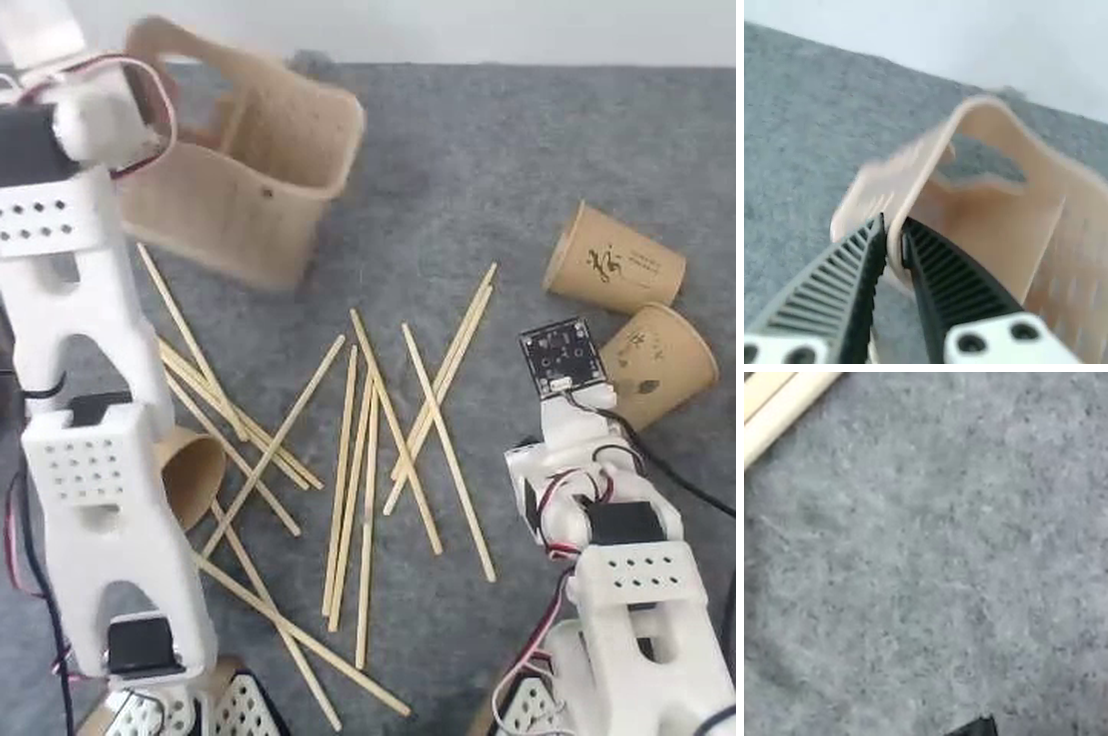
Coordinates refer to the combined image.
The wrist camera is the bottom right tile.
Q1. How far is the point at 823,626 from me, looking through this camera? Roughly is fine.
A1. approx. 6 in

Q2. How far off is the point at 960,443 from whoever took this picture? Roughly is fine.
A2. approx. 6 in

Q3. What's the z-distance of the point at 901,709 from the camera? Roughly is fine.
A3. approx. 6 in

Q4. How far would I have to move to get from the point at 960,443 to the point at 823,626 in a straight line? Roughly is fine.
A4. approx. 2 in

Q5. Estimate the distance from the camera to the point at 903,417. Roughly is fine.
A5. approx. 6 in

Q6. Depth of the point at 843,431 from the viewer? Roughly is fine.
A6. approx. 6 in

Q7. What is the distance between the point at 911,379 and the point at 901,709, measured point to point? Roughly is fine.
A7. approx. 3 in

